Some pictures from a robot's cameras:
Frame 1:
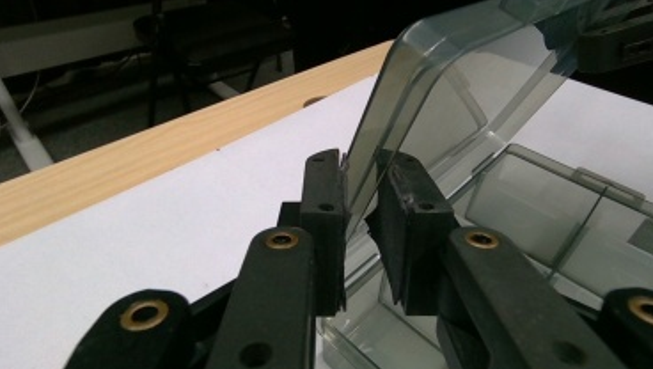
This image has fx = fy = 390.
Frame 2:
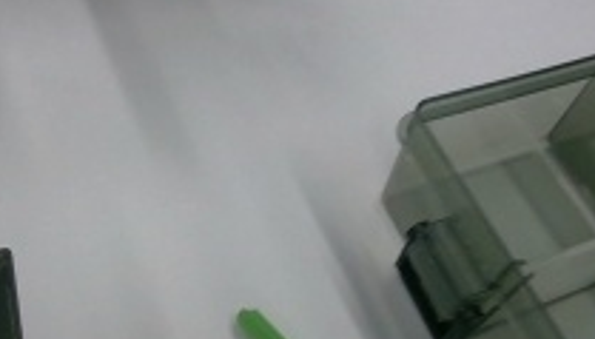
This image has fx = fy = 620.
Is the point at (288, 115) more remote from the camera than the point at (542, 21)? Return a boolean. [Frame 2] False
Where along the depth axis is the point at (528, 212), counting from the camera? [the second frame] 0.195m
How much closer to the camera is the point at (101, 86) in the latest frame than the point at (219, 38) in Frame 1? 0.909m
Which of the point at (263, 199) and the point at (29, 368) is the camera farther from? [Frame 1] The point at (263, 199)
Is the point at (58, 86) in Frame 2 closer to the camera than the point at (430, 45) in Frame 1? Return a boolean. False
